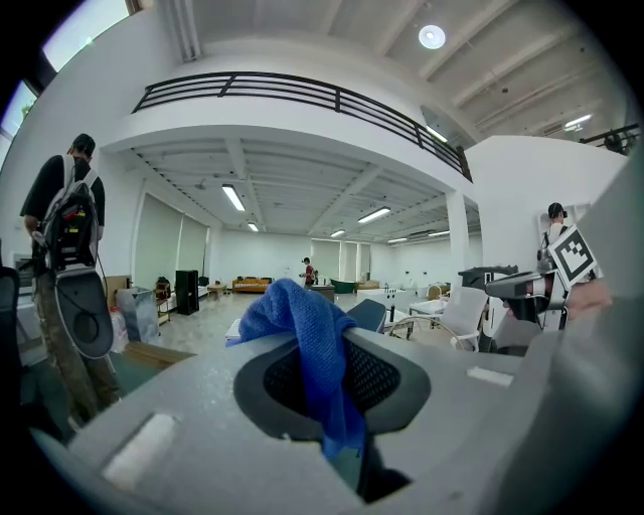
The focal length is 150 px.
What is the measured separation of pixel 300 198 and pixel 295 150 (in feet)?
5.224

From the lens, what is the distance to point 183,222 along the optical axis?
127.94 inches

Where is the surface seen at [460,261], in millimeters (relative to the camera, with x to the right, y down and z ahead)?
(2210, 87, 1988)

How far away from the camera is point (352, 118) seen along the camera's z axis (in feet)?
4.591

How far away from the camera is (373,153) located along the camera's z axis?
148.9cm

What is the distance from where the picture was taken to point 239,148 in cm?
160.9

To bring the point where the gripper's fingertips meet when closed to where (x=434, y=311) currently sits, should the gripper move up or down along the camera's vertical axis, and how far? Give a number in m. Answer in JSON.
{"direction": "down", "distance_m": 0.712}

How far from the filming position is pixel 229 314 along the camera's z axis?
3348mm

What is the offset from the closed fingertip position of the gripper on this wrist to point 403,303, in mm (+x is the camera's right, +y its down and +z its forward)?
(2371, 1391, 4085)

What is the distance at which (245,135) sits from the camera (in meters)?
1.208

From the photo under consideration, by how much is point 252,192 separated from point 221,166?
2.875 ft

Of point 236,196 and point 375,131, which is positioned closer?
point 375,131

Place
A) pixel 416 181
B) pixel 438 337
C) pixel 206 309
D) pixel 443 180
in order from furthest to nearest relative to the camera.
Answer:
pixel 206 309 → pixel 416 181 → pixel 443 180 → pixel 438 337

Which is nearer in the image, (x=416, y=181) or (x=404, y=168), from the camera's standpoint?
(x=404, y=168)

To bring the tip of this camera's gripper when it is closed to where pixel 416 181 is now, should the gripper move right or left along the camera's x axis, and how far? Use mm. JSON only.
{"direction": "right", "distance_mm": 1626}

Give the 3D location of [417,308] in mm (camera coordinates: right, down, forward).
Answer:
(1379, 785, 1995)

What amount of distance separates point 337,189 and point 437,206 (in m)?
2.222

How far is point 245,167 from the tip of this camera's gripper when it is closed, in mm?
2717

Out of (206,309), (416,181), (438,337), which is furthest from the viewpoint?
(206,309)

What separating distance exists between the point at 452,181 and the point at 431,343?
2.502 metres

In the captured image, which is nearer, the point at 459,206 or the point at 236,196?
the point at 459,206

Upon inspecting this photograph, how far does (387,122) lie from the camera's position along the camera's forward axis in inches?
70.25

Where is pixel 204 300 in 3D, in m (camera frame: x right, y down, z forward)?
(-3.886, 1.454, 4.099)

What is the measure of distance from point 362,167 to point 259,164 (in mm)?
1624

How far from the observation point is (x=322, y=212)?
167.18 inches

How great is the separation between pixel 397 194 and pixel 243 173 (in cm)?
294.6

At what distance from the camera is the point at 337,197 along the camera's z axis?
325.3 centimetres
